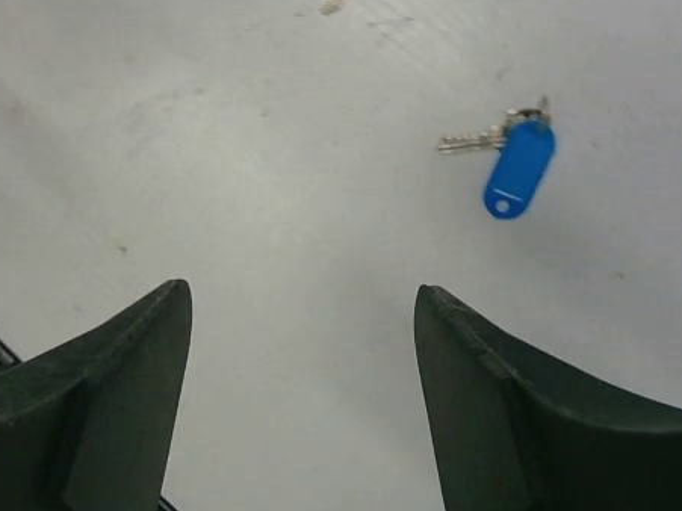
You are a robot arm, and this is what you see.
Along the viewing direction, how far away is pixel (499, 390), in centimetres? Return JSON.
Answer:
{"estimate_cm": 8.5}
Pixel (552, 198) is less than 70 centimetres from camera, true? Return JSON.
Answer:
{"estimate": true}
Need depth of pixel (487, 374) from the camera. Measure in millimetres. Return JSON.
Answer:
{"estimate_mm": 90}
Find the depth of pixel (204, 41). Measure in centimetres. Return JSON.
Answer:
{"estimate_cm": 30.0}
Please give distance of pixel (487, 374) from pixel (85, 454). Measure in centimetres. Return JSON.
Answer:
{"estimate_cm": 5.7}
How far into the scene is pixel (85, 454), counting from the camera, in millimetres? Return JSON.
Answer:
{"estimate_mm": 78}
